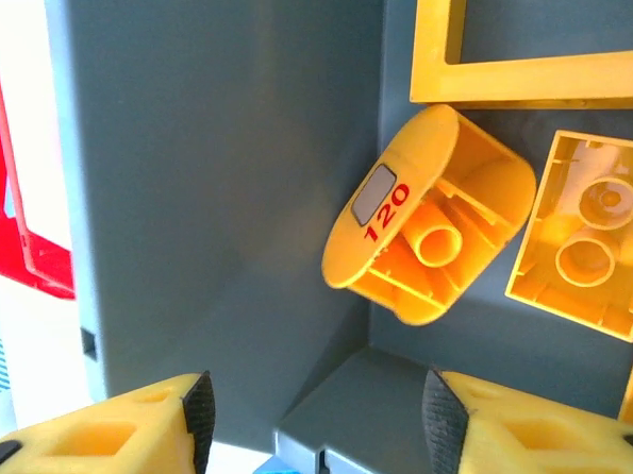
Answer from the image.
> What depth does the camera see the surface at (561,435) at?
Maybe 6.8 cm.
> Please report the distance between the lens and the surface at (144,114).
9.0 cm, roughly.
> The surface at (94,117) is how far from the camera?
The camera is 8.2 cm from the surface at (94,117).
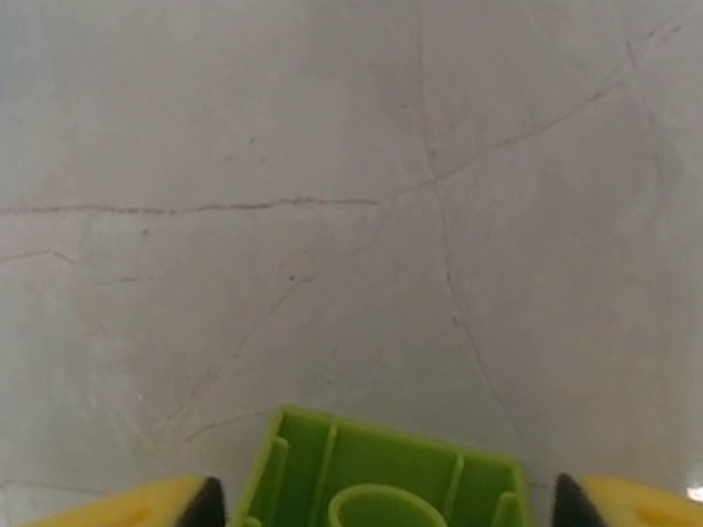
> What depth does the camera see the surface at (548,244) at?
Maybe 9.2 cm.
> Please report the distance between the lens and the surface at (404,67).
8.8 cm, roughly.
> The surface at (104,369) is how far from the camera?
The camera is 10.1 cm from the surface at (104,369).
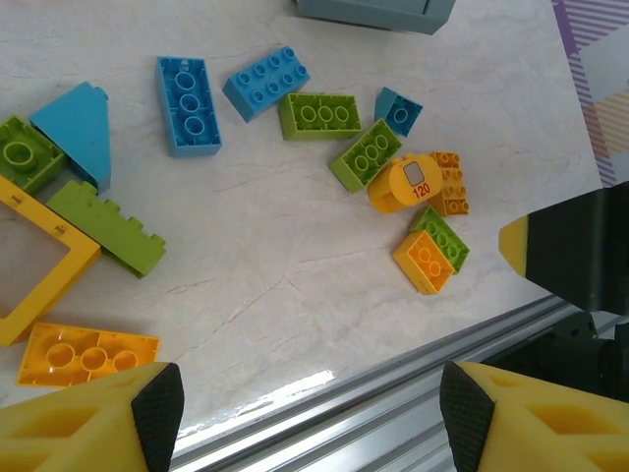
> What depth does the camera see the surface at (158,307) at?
Maybe 24.7 cm.
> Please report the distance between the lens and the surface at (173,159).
26.8 cm, roughly.
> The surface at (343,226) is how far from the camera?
The camera is 32.4 cm from the surface at (343,226).
